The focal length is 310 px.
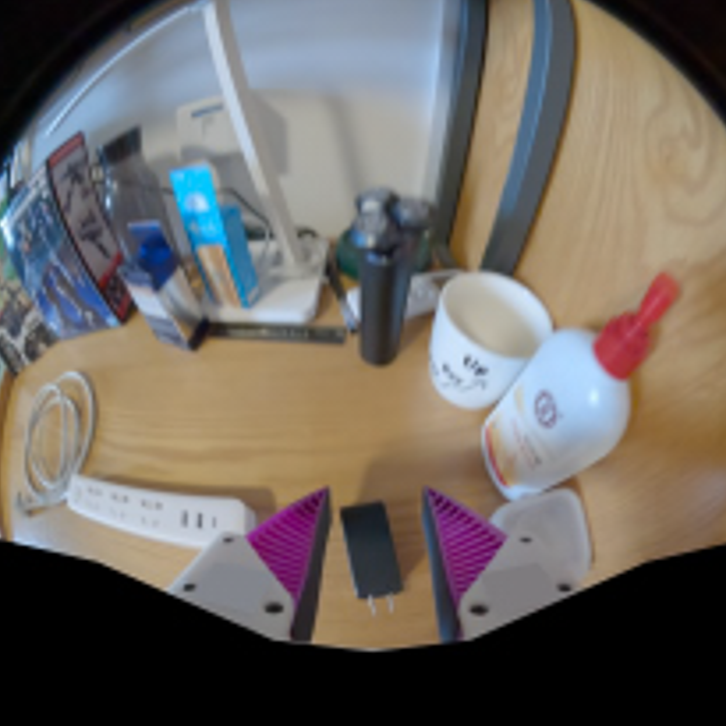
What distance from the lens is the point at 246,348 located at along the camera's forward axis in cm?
31.4

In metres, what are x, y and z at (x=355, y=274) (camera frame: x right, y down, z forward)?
(-0.009, -0.105, 0.359)

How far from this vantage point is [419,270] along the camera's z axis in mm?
373

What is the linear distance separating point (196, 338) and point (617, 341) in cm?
36.2

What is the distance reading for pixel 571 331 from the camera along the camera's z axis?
0.145 meters

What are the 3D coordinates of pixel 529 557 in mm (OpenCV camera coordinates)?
(55, 65, 76)

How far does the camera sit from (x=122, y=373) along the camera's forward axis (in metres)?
0.293

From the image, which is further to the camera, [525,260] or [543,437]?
[525,260]

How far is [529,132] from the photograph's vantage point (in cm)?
15.2

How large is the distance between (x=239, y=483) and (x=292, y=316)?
17.5 cm

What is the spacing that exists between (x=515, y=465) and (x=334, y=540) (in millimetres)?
145

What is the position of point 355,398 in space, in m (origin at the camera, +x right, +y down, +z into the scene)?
(-0.007, 0.032, 0.282)

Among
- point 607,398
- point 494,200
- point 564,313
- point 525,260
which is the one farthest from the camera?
point 494,200

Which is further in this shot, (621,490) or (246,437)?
(246,437)

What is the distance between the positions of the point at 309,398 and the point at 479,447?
0.160 meters

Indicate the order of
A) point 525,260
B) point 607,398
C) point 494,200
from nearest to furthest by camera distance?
point 607,398, point 525,260, point 494,200

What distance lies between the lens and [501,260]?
0.254 metres

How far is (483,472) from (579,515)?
9.5 cm

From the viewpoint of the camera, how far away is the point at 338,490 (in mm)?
232

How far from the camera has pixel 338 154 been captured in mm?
355

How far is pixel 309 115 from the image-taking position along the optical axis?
300 millimetres

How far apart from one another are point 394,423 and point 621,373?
192mm

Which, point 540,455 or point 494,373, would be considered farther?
point 494,373
